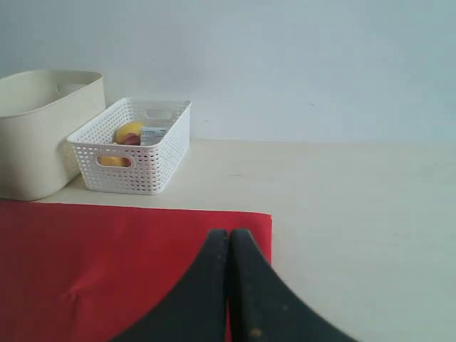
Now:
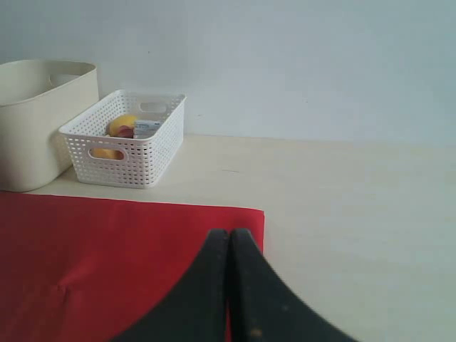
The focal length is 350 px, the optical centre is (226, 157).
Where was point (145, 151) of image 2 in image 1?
[152, 157]
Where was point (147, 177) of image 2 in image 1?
[155, 184]
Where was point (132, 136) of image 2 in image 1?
[138, 143]
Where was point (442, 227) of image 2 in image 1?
[452, 228]
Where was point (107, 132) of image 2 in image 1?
[114, 140]
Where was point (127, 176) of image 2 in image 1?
[135, 183]
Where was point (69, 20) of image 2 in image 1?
[75, 30]
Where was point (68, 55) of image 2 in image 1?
[75, 65]
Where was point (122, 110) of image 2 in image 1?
[128, 118]
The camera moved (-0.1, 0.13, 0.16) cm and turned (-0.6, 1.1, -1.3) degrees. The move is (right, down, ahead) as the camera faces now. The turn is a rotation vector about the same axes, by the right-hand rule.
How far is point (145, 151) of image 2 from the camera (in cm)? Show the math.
Match in image 1: (152, 157)
Lens distortion: small
Corrected for the turn = (152, 157) rotated by (0.6, -1.1, 1.3) degrees = (145, 152)
Shift in y = 152 - 151 = 1 px, too small to triangulate
Depth ≈ 51.1 cm
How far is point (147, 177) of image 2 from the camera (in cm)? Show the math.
Match in image 1: (155, 184)
Lens distortion: small
Corrected for the turn = (155, 184) rotated by (0.6, -1.1, 1.3) degrees = (147, 179)
Shift in y = 179 - 177 = 2 px, too small to triangulate
Depth ≈ 53.8 cm
